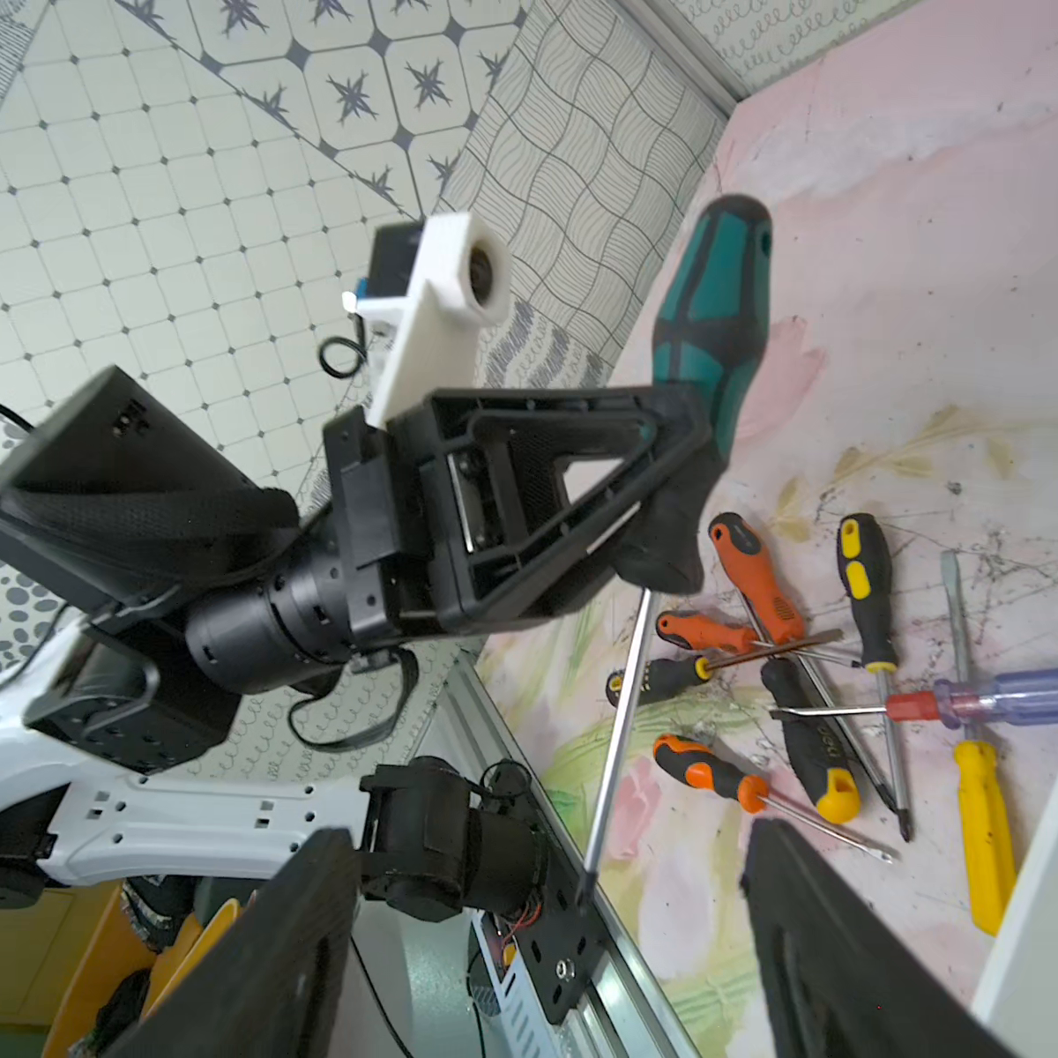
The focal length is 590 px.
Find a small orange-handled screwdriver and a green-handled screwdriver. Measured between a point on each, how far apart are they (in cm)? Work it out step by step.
Small orange-handled screwdriver: pixel (684, 758), depth: about 37.7 cm
Green-handled screwdriver: pixel (713, 314), depth: about 16.6 cm
Gap in the image plane: about 20.1 cm
Depth gap = 37.7 - 16.6 = 21.1 cm
Total distance = sqrt(gap in the image plane^2 + depth gap^2) = sqrt(20.1^2 + 21.1^2) = 29.1 cm
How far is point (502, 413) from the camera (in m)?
0.17
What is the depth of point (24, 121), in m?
0.50
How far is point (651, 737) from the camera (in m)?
0.44
